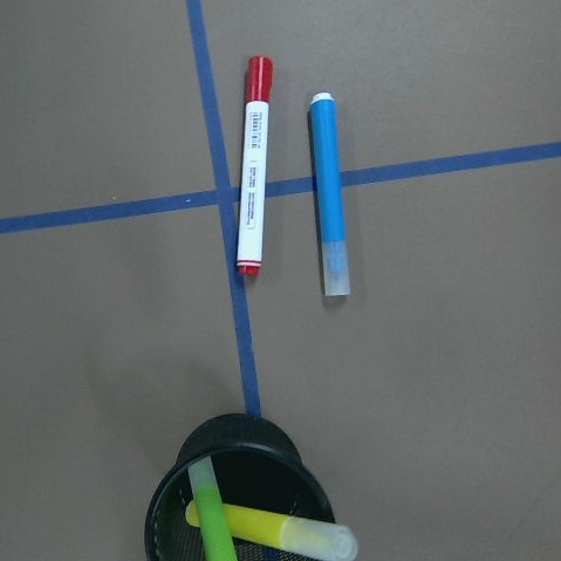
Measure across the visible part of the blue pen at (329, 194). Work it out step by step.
Actual size ≈ 13.2 cm
Edges: (321, 93), (337, 294)
Apparent size = √((337 - 321)² + (294 - 93)²) = 202 px
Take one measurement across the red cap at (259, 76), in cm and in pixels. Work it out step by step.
Actual size ≈ 2.9 cm
Edges: (258, 99), (261, 56)
Apparent size = √((261 - 258)² + (99 - 56)²) = 43 px
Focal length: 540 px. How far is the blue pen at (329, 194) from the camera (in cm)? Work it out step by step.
Depth = focal length · actual size / apparent size = 540 · 13.2 / 202 = 35.3 cm
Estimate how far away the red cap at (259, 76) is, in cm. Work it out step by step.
Depth = focal length · actual size / apparent size = 540 · 2.9 / 43 = 36.4 cm
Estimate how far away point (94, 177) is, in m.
0.366
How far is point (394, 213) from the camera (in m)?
0.356
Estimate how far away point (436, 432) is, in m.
0.345
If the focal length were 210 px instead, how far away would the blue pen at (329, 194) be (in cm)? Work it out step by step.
Depth = focal length · actual size / apparent size = 210 · 13.2 / 202 = 13.7 cm
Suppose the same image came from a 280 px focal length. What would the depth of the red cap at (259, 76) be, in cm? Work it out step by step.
Depth = focal length · actual size / apparent size = 280 · 2.9 / 43 = 18.9 cm
